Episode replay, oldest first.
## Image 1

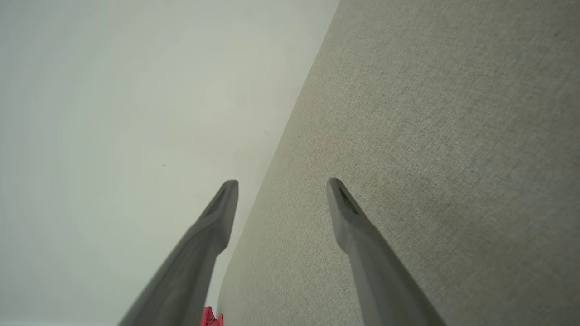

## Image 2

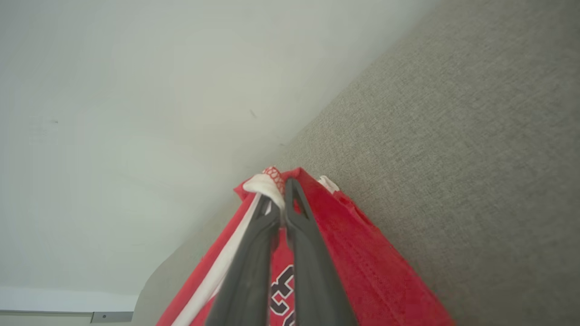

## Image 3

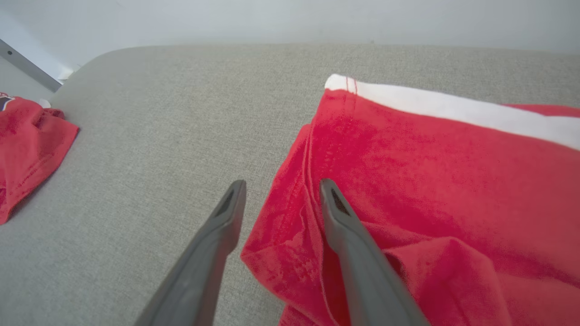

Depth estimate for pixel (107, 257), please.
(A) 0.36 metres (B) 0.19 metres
(B)
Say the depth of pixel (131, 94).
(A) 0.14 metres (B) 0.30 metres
(B)
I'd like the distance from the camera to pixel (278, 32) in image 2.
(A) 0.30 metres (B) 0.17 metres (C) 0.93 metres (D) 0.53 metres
(A)
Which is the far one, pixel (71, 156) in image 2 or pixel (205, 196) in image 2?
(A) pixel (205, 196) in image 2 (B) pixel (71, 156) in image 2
(A)
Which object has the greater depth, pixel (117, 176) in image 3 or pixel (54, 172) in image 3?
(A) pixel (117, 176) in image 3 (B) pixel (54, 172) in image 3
(B)
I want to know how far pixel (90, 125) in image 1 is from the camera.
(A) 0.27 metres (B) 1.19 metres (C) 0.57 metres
(C)
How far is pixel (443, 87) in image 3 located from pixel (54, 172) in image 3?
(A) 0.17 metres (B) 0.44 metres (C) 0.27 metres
(B)
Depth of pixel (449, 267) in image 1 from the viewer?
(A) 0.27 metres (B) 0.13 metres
(B)
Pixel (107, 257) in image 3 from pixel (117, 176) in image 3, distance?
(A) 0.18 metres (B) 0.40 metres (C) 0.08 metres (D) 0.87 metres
(C)
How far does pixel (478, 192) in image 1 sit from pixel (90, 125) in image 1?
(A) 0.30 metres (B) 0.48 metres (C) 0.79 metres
(C)
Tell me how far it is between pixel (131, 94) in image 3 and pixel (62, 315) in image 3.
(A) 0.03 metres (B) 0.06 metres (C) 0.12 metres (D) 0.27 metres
(D)
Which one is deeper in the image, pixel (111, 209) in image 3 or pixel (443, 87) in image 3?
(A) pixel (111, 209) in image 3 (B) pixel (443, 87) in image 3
(A)
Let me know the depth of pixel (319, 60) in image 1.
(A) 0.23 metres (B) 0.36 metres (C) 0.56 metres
(B)
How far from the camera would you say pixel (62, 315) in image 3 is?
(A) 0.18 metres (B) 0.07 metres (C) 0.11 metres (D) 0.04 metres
(A)
